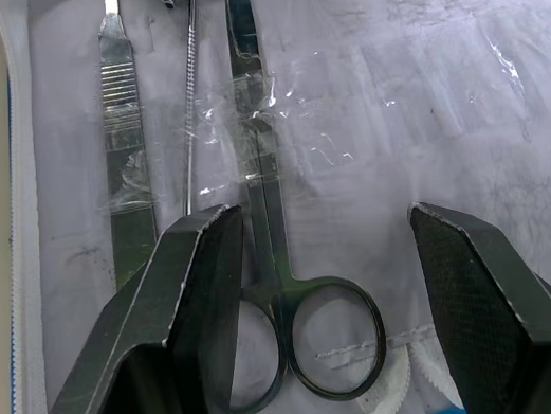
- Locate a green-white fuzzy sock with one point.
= Green-white fuzzy sock not visible.
- Point to a flat scalpel handle.
= (124,142)
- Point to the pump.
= Not found.
